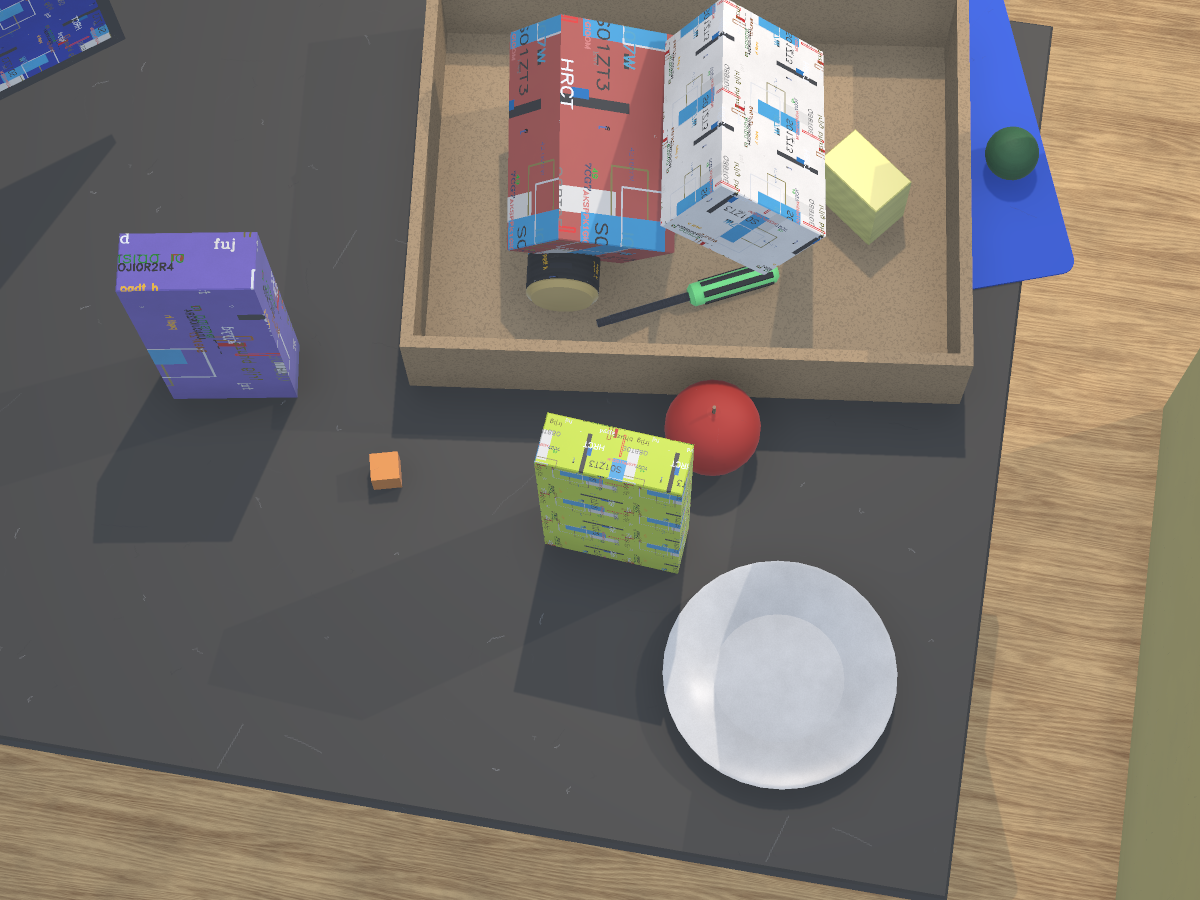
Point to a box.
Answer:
(743, 138)

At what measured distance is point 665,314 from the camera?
5.488 feet

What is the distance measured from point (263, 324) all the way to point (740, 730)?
1.405ft

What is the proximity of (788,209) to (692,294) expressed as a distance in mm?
139

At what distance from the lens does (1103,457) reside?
7.980 ft

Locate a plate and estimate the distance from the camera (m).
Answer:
(780, 675), 1.581 m

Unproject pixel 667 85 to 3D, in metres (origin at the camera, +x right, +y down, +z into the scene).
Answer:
(0.048, -0.258, 1.610)

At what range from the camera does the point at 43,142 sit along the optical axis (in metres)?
1.735

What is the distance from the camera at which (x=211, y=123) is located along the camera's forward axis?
1.738 m

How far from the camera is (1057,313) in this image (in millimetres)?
2489

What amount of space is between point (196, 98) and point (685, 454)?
541 mm

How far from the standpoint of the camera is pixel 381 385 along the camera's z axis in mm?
1663

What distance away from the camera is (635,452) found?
1.454 metres

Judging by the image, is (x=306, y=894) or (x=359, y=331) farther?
(x=306, y=894)

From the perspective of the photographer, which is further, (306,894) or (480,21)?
(306,894)

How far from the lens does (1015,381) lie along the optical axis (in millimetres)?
2463

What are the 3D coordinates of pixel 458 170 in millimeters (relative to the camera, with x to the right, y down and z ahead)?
(-107, -211, 1715)

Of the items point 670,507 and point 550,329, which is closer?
point 670,507

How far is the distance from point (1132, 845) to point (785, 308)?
0.838 m
